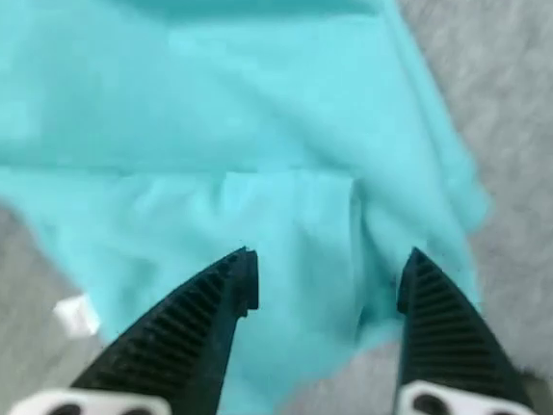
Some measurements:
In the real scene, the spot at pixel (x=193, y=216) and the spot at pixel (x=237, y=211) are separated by 0.7 inches, point to point.
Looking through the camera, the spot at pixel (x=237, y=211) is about 6.5 inches away.
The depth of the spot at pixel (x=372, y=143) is 6.1 inches.
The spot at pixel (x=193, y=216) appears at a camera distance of 6.5 inches.
